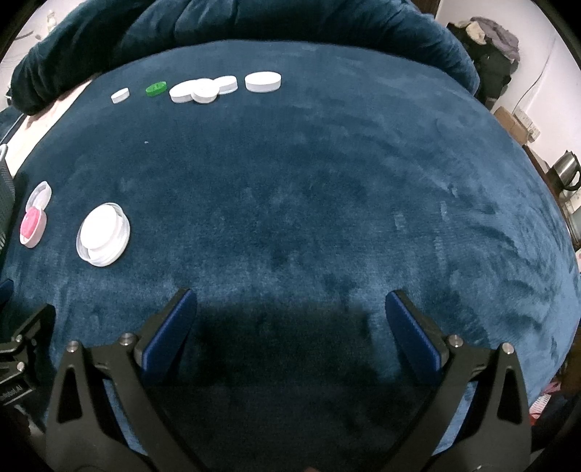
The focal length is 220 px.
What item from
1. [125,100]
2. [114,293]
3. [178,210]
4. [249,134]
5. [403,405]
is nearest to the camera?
[403,405]

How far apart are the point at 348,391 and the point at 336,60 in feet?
1.418

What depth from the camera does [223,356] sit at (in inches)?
3.30

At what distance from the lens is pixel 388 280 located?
0.104m

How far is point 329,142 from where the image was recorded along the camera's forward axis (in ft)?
0.514

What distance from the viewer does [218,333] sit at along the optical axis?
0.089 m

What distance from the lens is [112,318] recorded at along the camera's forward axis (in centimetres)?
8.5

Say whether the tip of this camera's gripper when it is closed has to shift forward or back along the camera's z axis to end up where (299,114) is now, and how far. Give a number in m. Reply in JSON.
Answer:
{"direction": "forward", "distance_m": 0.047}

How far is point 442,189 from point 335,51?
15.50 inches

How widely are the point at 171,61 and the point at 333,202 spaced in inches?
17.37

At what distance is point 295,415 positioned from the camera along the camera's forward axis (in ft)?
0.235

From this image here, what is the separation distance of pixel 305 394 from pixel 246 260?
6.9 cm

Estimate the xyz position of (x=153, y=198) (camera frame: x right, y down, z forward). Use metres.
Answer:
(-0.085, -0.022, 0.124)

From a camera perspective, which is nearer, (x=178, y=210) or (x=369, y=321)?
(x=369, y=321)

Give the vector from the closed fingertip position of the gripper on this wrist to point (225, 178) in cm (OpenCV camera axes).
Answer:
(-3.9, -7.0, 0.4)

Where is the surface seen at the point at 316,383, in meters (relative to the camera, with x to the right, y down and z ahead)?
(0.013, 0.065, 0.080)

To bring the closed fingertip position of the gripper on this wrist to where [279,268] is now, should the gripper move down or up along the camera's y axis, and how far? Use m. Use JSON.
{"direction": "up", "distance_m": 0.019}

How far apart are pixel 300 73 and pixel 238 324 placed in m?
0.297

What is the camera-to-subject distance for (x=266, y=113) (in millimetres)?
176

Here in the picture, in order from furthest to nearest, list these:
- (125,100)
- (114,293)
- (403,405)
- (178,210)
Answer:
1. (125,100)
2. (178,210)
3. (114,293)
4. (403,405)

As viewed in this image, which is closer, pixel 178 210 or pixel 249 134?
pixel 178 210

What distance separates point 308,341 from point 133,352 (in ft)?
0.236

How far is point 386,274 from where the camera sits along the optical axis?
106mm

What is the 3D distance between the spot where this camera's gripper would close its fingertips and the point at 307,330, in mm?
39

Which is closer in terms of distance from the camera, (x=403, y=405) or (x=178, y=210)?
(x=403, y=405)

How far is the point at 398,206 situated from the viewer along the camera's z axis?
0.420ft

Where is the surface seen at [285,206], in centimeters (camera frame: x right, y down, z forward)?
(-0.1, -1.5, 12.4)
